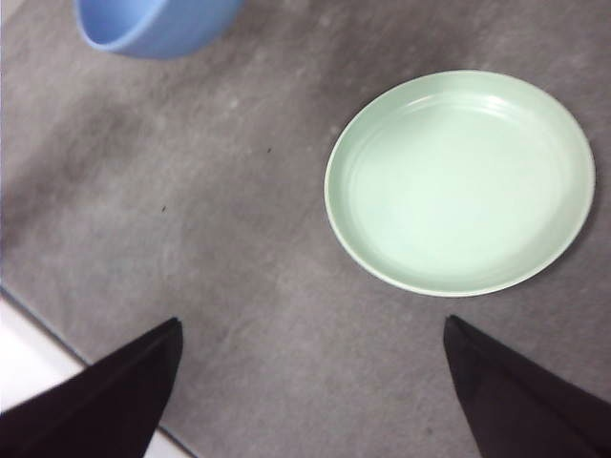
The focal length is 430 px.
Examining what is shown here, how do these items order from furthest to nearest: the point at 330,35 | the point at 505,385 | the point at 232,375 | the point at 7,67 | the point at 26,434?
1. the point at 7,67
2. the point at 330,35
3. the point at 232,375
4. the point at 505,385
5. the point at 26,434

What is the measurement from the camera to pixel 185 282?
39.5cm

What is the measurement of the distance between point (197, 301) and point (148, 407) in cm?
29.1

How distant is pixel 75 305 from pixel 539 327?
0.404m

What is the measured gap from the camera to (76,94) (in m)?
0.551

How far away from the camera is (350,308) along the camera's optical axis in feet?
1.128

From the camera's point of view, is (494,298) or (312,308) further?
(312,308)

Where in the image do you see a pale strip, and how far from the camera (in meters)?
[24, 358], 0.409 meters

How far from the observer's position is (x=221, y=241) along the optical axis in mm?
402

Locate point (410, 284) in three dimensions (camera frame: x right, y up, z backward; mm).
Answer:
(72, -42, -316)

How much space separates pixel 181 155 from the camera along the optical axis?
0.460 metres

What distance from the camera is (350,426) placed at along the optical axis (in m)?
0.309

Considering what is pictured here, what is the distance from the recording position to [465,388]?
0.109 m

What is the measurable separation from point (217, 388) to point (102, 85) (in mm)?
412

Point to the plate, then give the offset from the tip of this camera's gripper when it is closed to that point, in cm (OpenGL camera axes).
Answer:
[458,182], offset (12.0, 6.7, -23.4)

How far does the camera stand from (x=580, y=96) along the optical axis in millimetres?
362

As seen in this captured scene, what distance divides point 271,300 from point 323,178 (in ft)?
0.398

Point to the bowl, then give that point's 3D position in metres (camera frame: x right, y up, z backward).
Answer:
(158, 23), at (-0.091, 0.121, -0.255)

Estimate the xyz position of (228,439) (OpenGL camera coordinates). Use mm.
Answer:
(-64, -161, -329)

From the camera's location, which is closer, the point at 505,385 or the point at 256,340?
the point at 505,385
